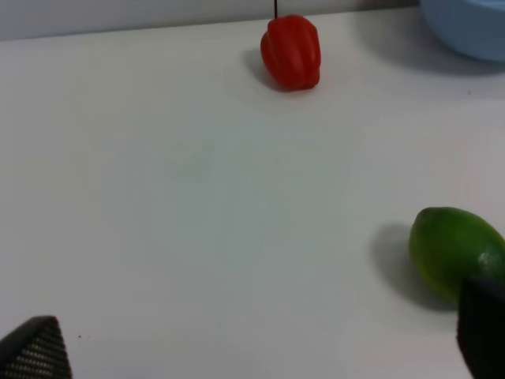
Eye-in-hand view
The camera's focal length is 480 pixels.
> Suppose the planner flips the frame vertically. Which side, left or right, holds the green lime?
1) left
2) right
2
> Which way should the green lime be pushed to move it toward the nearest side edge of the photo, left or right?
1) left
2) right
2
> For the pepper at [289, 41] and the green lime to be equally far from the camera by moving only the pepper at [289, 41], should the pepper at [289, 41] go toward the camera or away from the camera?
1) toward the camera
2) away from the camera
1
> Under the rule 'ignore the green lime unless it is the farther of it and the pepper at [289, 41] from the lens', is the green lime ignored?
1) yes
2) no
1
